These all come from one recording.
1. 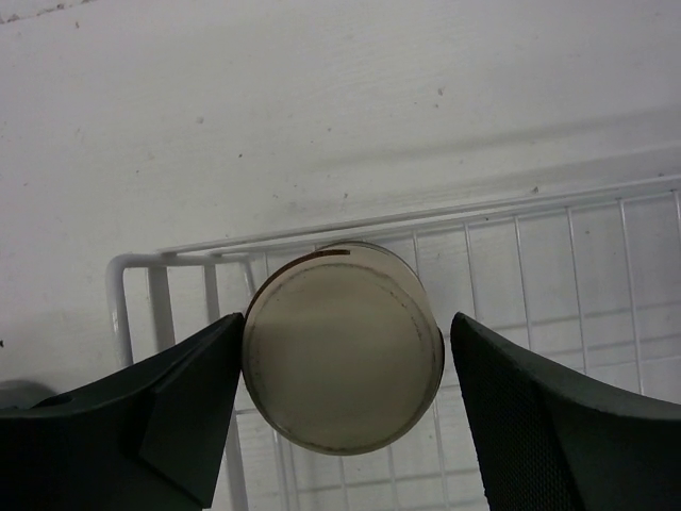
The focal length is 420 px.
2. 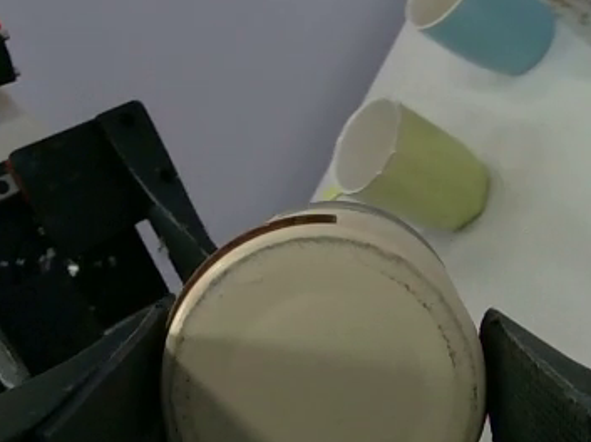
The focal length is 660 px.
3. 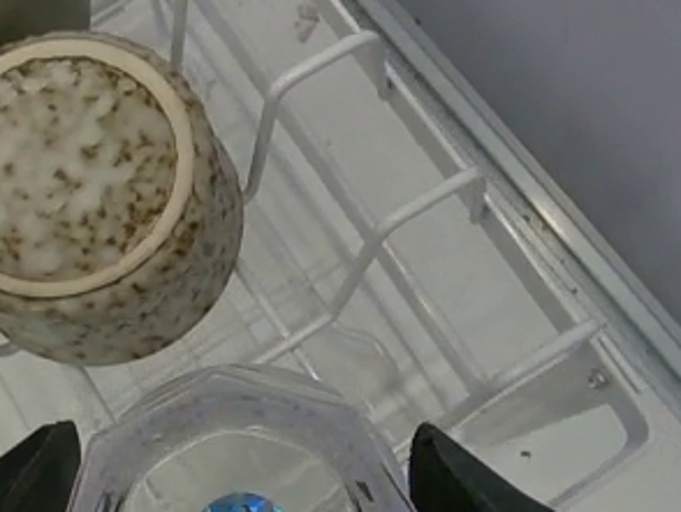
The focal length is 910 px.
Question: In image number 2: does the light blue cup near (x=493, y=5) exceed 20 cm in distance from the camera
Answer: Yes.

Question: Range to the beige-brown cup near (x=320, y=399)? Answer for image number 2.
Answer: The distance between the camera and the beige-brown cup near (x=320, y=399) comes out to 12.4 cm.

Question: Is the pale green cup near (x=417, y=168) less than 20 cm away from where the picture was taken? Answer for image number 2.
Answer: No.

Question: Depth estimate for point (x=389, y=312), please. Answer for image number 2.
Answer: Point (x=389, y=312) is at a depth of 12.0 cm.

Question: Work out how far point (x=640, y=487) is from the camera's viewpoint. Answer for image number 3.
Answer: In camera coordinates, point (x=640, y=487) has a depth of 43.2 cm.

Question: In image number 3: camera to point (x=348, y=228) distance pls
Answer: The distance between the lens and point (x=348, y=228) is 46.4 cm.

